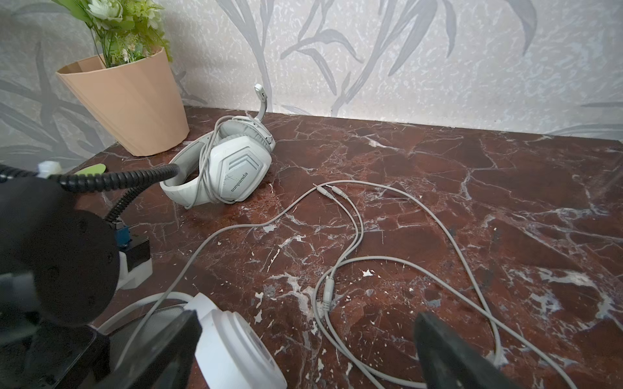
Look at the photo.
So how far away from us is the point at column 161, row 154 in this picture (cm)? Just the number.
53.5
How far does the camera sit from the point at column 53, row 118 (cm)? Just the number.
54.0
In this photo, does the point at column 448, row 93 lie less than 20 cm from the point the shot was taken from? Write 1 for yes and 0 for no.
0
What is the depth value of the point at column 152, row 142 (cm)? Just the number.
50.9
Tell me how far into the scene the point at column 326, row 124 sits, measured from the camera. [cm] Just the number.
56.4
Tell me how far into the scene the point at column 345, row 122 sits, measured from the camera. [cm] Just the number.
56.2
